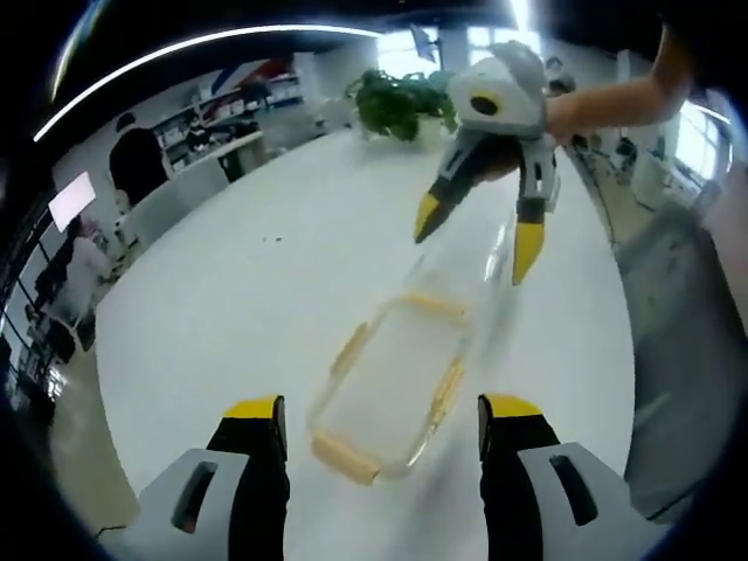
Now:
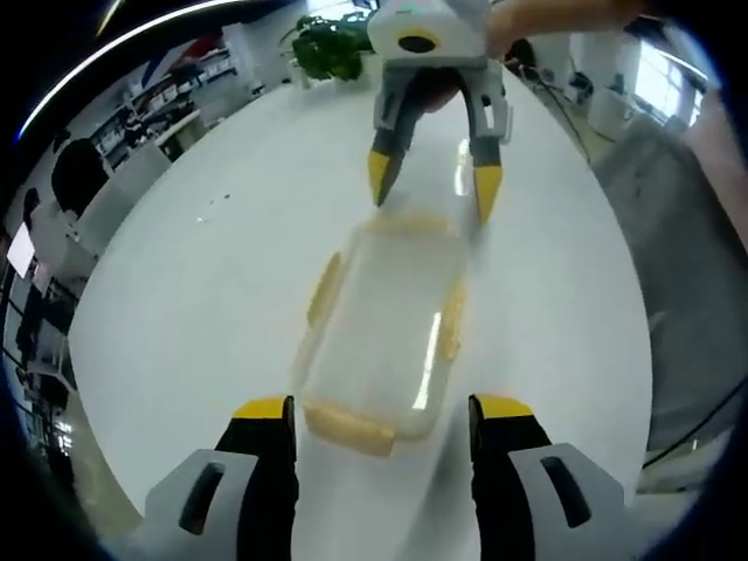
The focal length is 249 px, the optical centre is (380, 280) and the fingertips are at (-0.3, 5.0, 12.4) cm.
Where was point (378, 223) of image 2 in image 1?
[405, 298]
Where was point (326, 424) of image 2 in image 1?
[327, 452]
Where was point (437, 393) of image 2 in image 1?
[419, 447]
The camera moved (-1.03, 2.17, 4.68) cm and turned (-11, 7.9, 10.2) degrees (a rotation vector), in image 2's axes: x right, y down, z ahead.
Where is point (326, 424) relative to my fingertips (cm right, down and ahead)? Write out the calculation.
In image 1: (327, 452)
Lens distortion: too large to triangulate
Estimated depth ≈ 14.9 cm
Right of the camera ≈ -3.8 cm
Down from the camera ≈ 10.0 cm
From the fingertips = (right, down, depth) - fingertips = (-3.8, 10.0, 14.9) - (-0.3, 5.0, 12.4) = (-3.5, 5.0, 2.5) cm
Between the fingers? no
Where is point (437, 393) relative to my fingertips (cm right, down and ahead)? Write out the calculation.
In image 1: (419, 447)
Lens distortion: too large to triangulate
Estimated depth ≈ 15.3 cm
Right of the camera ≈ 3.8 cm
Down from the camera ≈ 7.6 cm
From the fingertips = (right, down, depth) - fingertips = (3.8, 7.6, 15.3) - (-0.3, 5.0, 12.4) = (4.1, 2.6, 2.9) cm
Between the fingers? no
